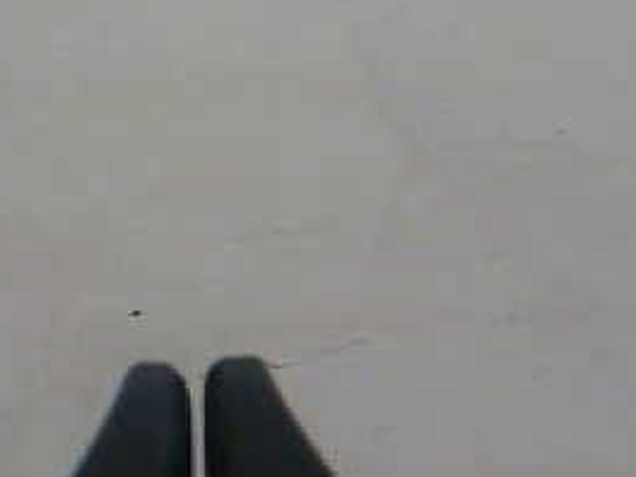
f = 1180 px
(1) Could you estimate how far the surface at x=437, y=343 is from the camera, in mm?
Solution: 375 mm
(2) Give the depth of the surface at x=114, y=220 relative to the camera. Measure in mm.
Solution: 411 mm
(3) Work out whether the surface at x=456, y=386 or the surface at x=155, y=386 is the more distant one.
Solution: The surface at x=456, y=386
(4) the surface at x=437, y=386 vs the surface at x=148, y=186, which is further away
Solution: The surface at x=148, y=186
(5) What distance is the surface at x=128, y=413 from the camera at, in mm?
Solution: 103 mm
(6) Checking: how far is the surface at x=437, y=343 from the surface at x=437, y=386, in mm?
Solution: 18 mm
